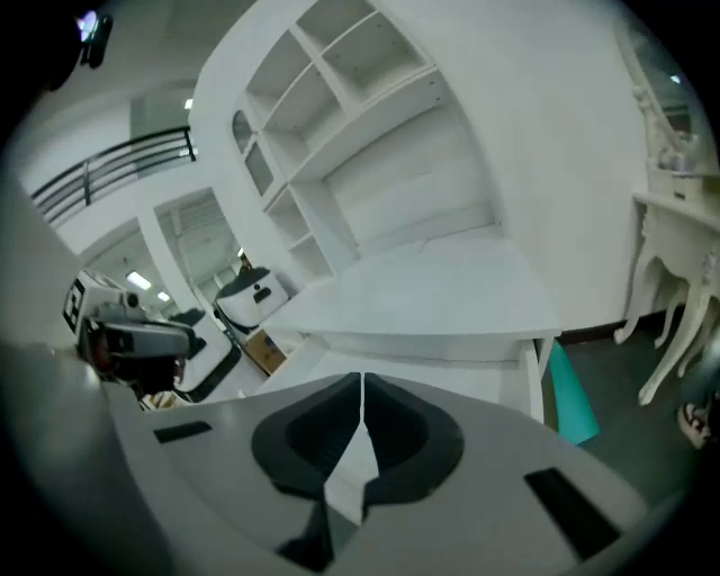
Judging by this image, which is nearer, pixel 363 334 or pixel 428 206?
pixel 363 334

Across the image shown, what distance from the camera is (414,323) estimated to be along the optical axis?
11.23 inches

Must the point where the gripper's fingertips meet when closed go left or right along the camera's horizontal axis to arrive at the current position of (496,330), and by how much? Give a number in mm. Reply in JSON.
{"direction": "right", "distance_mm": 189}

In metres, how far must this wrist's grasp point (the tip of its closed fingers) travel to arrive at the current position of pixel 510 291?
0.285

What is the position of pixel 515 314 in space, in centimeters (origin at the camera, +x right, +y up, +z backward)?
(21.8, -3.6, -19.0)

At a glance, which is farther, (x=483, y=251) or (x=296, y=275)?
(x=296, y=275)

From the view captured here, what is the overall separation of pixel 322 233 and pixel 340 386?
78.7 cm

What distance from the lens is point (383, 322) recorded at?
0.330m

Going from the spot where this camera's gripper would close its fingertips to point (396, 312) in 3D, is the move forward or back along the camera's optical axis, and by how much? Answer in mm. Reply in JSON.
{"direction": "forward", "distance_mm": 233}

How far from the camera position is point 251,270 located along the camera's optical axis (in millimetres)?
1313

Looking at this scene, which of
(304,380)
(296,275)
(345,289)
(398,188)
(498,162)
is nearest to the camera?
(498,162)

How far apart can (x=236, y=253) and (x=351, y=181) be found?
16.365 ft

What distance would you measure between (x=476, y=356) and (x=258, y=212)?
67.67 inches

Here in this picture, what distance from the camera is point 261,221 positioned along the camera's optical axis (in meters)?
1.324

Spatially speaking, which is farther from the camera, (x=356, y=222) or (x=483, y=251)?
(x=356, y=222)

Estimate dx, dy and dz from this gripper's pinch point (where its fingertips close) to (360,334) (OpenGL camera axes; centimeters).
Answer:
(0.5, -4.1, -23.3)

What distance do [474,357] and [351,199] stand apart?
2.803 ft

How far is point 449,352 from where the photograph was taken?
1.009 feet

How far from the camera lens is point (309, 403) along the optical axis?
0.212 ft

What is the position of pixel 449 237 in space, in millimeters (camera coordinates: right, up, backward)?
(345, 201, -610)

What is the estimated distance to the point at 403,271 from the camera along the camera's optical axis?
517mm

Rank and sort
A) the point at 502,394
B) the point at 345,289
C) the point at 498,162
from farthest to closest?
1. the point at 345,289
2. the point at 498,162
3. the point at 502,394

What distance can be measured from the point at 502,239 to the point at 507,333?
370 millimetres

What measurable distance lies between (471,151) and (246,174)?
3.637 feet

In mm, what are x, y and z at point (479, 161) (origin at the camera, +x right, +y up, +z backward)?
(388, 419, -411)

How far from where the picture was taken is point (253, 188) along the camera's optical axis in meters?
0.785

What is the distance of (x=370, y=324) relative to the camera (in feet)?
1.128
